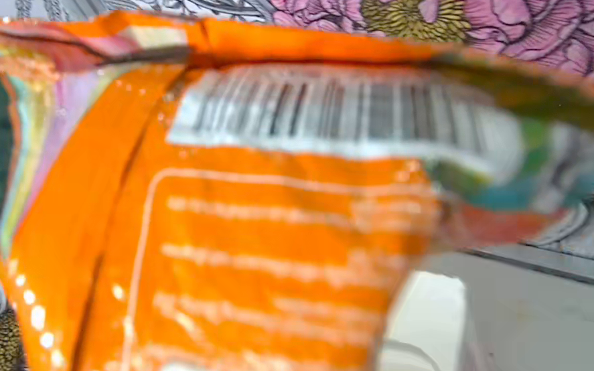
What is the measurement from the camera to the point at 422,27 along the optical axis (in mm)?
463

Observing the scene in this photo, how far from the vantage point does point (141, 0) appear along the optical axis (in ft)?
2.029

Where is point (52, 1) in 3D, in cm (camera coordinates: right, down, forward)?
(-38.4, -27.2, 62.4)

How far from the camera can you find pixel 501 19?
1.402 ft

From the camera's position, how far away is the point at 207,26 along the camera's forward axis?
0.246ft

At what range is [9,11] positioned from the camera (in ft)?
1.879

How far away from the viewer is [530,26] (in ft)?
1.385

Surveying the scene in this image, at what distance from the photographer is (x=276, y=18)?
534mm

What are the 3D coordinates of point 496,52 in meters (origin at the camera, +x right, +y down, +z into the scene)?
(0.170, -0.113, 0.453)

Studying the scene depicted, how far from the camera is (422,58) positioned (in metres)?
0.075

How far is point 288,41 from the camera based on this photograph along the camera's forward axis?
0.076m
